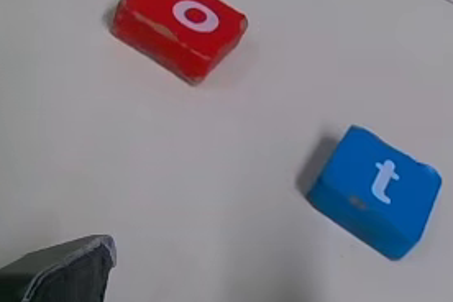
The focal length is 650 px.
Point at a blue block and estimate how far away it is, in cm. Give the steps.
Location: (371, 189)
Edges: (329, 162), (425, 222)
Size in the image = sqrt((425 - 329)**2 + (222 - 162)**2) = 113 px
True size ~ 3.0 cm
Distance from the camera = focal length * true size / size in the image = 650 * 3.0 / 113 = 17.3 cm
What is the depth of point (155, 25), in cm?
18.1
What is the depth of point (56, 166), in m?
0.15
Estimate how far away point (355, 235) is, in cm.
17.9
